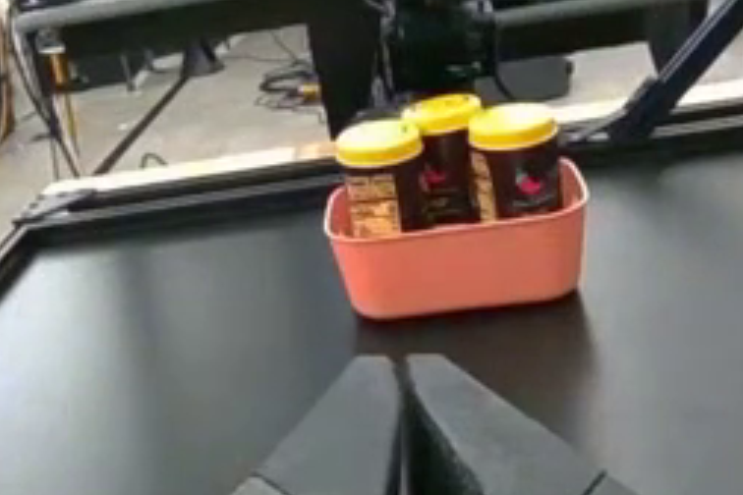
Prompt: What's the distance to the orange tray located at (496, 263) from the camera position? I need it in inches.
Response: 21.6 in

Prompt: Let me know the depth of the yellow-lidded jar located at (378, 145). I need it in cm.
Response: 53.9 cm

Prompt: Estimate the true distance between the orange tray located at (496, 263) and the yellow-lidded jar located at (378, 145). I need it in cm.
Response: 9.6 cm

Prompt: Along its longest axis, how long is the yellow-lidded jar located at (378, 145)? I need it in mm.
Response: 67 mm

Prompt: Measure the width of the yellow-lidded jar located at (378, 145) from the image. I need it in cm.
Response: 4.2 cm

